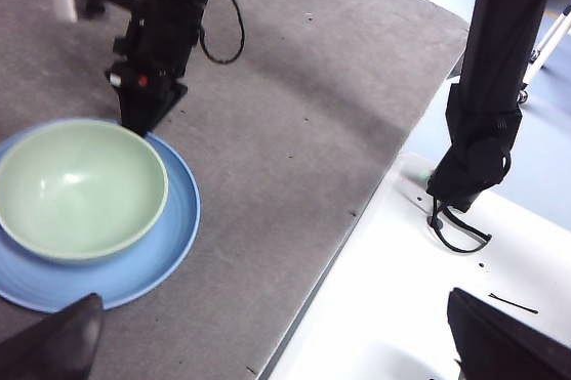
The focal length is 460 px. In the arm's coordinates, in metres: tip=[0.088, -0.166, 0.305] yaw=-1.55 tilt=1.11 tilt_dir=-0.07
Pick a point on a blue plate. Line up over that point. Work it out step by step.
Blue plate: at (38, 284)
Going straight down, the gripper lands: below the picture
Error right in the picture ~ -0.160 m
Error up in the picture ~ 0.151 m
Picture right, in the arm's axes = (cos(yaw), sin(yaw)) = (cos(-1.55), sin(-1.55)) = (0.021, -1.000)
Picture up, in the arm's axes = (-sin(yaw), cos(yaw)) = (1.000, 0.021)
Move = error right * picture right + error up * picture up = -0.160 * (0.021, -1.000) + 0.151 * (1.000, 0.021) = (0.148, 0.163) m
New position = tip + move = (0.088, -0.166) + (0.148, 0.163) = (0.236, -0.003) m
Length of the move = sqrt(0.148**2 + 0.163**2) = 0.220 m
Lined up to begin with (within 0.02 m)? 0.220 >= 0.02, so no
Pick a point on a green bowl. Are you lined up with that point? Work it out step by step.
Green bowl: at (79, 188)
Going straight down, the gripper lands: below the picture
Error right in the picture ~ -0.153 m
Error up in the picture ~ 0.251 m
Picture right, in the arm's axes = (cos(yaw), sin(yaw)) = (cos(-1.55), sin(-1.55)) = (0.021, -1.000)
Picture up, in the arm's axes = (-sin(yaw), cos(yaw)) = (1.000, 0.021)
Move = error right * picture right + error up * picture up = -0.153 * (0.021, -1.000) + 0.251 * (1.000, 0.021) = (0.248, 0.158) m
New position = tip + move = (0.088, -0.166) + (0.248, 0.158) = (0.336, -0.008) m
Length of the move = sqrt(0.248**2 + 0.158**2) = 0.294 m
Lined up (within 0.02 m)? 0.294 >= 0.02, so no
